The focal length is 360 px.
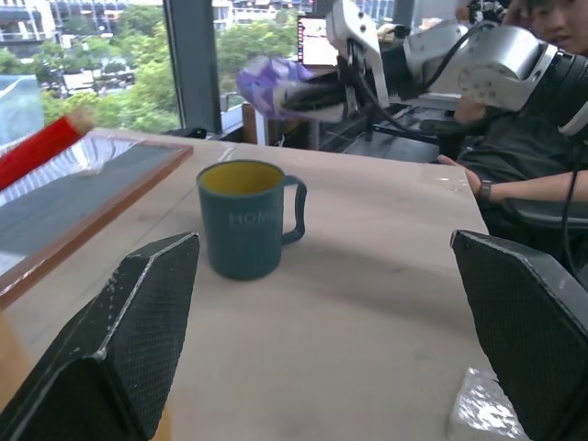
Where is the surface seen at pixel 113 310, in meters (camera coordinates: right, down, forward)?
(-0.031, 0.015, 0.062)

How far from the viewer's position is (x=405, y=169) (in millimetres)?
588

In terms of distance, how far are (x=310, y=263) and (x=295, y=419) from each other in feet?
0.526

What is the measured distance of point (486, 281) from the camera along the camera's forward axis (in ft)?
0.276

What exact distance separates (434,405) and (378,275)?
0.435ft

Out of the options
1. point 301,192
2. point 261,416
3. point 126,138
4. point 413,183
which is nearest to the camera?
point 261,416

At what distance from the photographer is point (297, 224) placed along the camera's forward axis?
0.399 metres

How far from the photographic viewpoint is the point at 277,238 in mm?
360

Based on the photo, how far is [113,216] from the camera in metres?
0.437

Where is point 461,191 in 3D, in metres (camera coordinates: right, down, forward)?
(0.245, -0.044, 0.529)

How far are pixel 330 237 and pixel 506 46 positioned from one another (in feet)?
0.778

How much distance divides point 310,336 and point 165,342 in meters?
0.227

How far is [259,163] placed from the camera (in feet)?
1.176

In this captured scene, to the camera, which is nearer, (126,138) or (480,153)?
(126,138)

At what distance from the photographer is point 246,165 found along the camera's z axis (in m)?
0.362

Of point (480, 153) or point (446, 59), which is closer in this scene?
point (446, 59)

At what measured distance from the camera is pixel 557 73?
299 millimetres

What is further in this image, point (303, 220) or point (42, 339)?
point (303, 220)

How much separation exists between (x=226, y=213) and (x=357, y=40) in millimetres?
187

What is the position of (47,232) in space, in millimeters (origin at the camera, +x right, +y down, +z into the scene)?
(-265, 12, 385)

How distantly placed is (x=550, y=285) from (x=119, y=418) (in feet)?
0.264

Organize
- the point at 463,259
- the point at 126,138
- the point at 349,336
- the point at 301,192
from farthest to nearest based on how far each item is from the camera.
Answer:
the point at 126,138, the point at 301,192, the point at 349,336, the point at 463,259

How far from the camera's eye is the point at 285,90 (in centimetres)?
37.6
